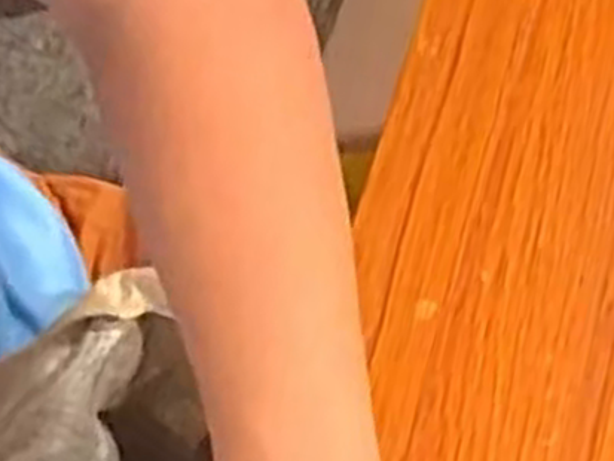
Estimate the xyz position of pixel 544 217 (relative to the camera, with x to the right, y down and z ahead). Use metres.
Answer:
(0.086, -0.005, 0.396)

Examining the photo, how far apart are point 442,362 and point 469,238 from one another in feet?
0.155

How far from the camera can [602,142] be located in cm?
40.6

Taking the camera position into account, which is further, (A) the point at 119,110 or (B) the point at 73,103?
(B) the point at 73,103

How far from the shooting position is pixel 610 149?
0.404 metres

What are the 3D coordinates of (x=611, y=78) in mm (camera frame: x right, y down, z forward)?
(116, -59, 416)

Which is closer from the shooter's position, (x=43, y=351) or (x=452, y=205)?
(x=452, y=205)

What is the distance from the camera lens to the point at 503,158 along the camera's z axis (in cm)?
40.8

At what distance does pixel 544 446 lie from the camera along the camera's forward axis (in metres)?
0.361

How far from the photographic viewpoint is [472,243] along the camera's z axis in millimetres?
396

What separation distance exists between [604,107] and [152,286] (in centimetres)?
19.1

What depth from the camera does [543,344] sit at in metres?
0.375

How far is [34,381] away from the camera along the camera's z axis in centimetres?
45.1

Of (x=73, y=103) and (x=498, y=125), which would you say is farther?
(x=73, y=103)

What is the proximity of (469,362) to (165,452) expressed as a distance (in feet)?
0.733

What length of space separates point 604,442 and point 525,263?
0.228 feet

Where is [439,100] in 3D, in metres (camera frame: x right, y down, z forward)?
(0.050, -0.049, 0.420)

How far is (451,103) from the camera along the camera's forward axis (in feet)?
1.374

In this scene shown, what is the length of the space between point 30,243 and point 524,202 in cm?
22.5

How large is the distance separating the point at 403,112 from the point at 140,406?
0.691 feet

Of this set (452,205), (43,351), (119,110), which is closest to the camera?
(119,110)

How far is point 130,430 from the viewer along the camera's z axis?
21.66 inches

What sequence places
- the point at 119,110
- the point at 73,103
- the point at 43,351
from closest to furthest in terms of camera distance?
the point at 119,110 → the point at 43,351 → the point at 73,103
